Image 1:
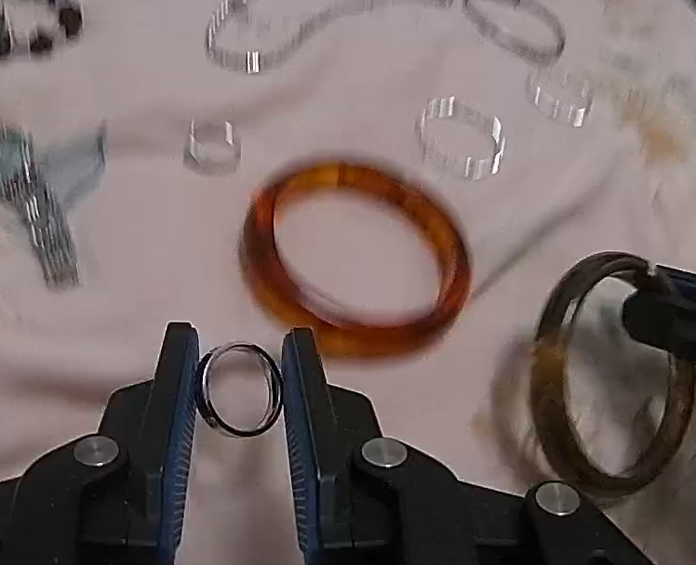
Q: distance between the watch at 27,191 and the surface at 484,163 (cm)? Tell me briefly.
roughly 17.3 cm
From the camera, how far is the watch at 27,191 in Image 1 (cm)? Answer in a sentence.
I'd estimate 16.0 cm.
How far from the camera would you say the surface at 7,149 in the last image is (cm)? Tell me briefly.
Roughly 16.6 cm from the viewpoint.
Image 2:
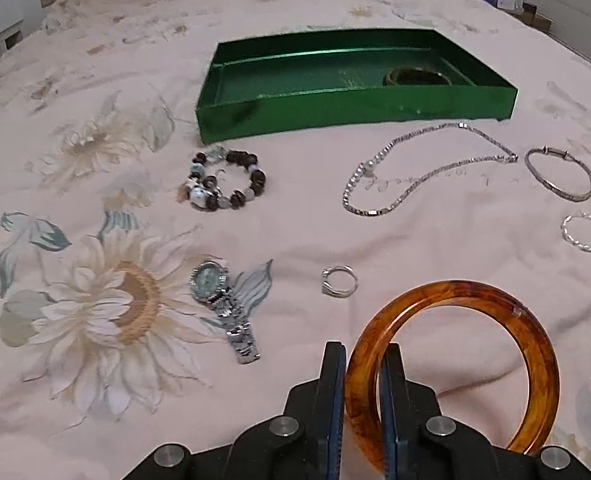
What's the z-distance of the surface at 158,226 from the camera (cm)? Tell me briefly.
23.9 cm or so.
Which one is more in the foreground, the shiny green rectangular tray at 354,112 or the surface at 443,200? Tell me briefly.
Should be the surface at 443,200.
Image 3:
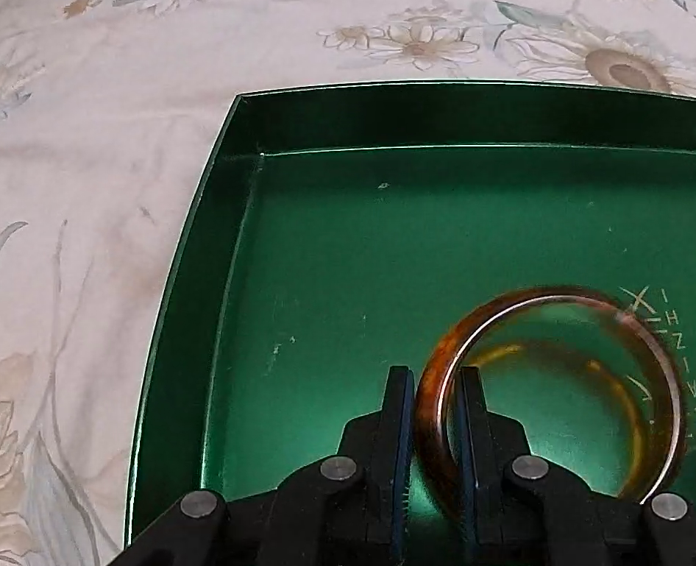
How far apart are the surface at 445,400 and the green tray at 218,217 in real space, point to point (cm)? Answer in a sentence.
I'd say 9.7 cm.
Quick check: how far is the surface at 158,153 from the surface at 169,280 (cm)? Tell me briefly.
Roughly 10.2 cm.
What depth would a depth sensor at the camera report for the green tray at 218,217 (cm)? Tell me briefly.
Approximately 15.3 cm.
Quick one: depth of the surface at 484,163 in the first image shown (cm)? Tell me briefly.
22.8 cm or so.
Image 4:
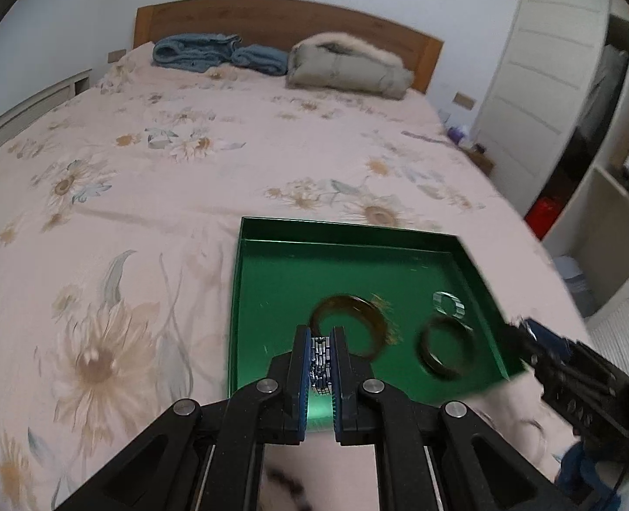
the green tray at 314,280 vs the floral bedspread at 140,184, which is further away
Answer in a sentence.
It would be the floral bedspread.
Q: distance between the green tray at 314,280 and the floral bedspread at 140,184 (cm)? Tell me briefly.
roughly 30.5 cm
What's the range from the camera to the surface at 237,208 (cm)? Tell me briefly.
Looks like 33.8 cm.
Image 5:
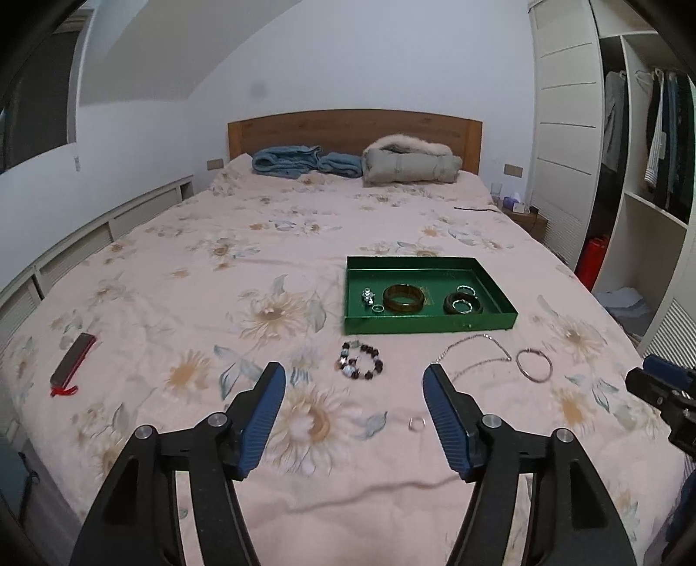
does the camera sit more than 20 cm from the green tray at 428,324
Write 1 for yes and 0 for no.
1
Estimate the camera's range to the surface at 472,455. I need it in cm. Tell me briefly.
Approximately 6.2 cm.
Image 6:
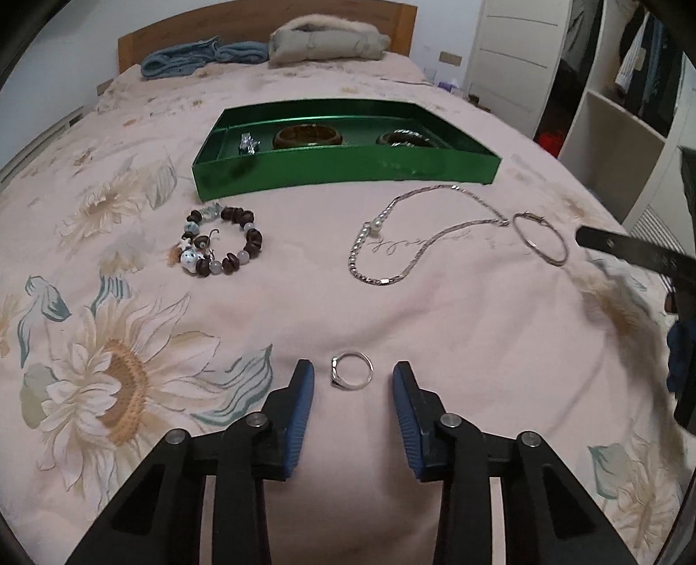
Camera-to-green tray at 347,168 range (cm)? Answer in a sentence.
It's 21.6 cm away.
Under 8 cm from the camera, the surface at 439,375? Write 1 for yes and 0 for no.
0
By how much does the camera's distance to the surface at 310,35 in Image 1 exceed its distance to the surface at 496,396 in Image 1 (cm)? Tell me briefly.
Looks like 7.0 cm.
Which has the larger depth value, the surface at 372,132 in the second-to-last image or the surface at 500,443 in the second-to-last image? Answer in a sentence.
I think the surface at 372,132 in the second-to-last image.
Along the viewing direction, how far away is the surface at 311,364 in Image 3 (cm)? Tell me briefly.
About 13.9 cm from the camera.
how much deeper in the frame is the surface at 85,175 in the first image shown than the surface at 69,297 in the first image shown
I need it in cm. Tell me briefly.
Just about 2.3 cm.
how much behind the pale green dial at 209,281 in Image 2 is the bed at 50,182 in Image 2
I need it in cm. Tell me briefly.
Around 8.8 cm, I think.
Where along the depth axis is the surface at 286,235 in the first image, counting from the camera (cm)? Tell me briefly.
Somewhere near 18.3 cm.
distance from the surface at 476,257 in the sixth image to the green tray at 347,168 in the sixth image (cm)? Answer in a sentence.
That's roughly 12.5 cm.
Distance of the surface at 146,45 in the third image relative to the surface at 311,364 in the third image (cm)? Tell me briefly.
27.2 cm
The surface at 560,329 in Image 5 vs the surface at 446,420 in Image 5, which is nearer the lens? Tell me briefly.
Looks like the surface at 446,420 in Image 5.
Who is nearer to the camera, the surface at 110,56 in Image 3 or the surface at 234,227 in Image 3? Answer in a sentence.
The surface at 234,227 in Image 3 is closest.
